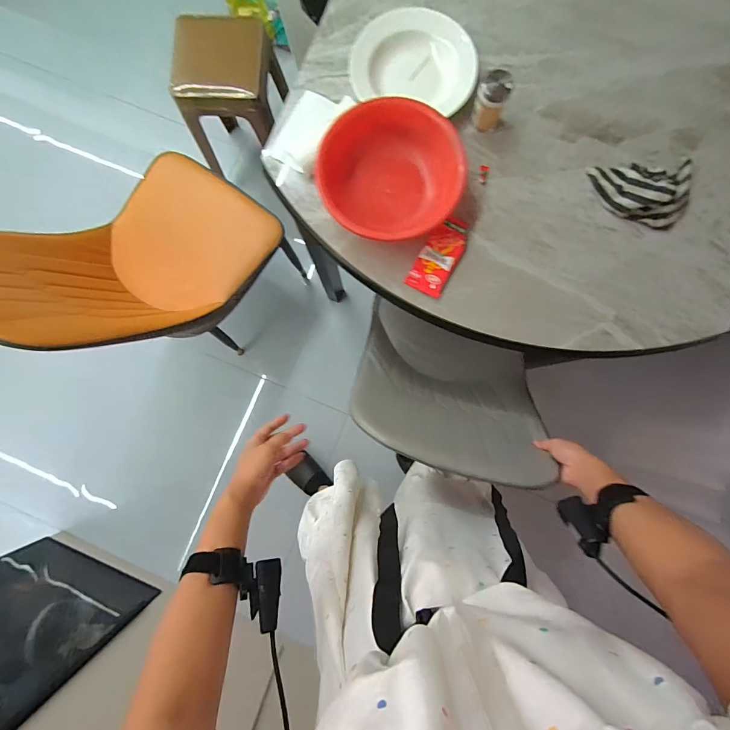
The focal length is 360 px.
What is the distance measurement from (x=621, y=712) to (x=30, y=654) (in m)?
1.49

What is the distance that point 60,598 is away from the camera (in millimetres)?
1135

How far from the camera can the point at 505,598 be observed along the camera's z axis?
1.002ft

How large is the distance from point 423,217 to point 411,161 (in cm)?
9.6

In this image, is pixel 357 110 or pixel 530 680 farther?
pixel 357 110

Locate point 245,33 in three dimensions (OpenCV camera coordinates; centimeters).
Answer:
(-31.0, -85.7, 94.0)

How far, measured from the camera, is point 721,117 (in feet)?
1.95

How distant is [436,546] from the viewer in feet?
1.50

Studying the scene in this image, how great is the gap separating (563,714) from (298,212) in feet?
2.18

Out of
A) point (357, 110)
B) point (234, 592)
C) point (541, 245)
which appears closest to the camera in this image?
point (234, 592)

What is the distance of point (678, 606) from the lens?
317mm

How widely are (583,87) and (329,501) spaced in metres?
0.91

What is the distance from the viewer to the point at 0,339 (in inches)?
21.57

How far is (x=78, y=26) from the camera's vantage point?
170.6cm

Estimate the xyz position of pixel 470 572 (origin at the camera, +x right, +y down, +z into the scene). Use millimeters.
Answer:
(120, 234, 411)

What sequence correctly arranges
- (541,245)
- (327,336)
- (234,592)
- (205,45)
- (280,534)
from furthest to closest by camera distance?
(327,336) → (280,534) → (205,45) → (541,245) → (234,592)

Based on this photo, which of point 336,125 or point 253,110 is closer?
point 336,125

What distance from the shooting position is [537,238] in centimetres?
61.5

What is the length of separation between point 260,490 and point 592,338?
0.57 metres

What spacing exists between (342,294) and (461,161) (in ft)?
2.58

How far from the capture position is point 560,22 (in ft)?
2.15

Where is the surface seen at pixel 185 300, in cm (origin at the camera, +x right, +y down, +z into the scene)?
(-47.3, -16.9, 95.7)

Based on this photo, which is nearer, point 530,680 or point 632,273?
point 530,680
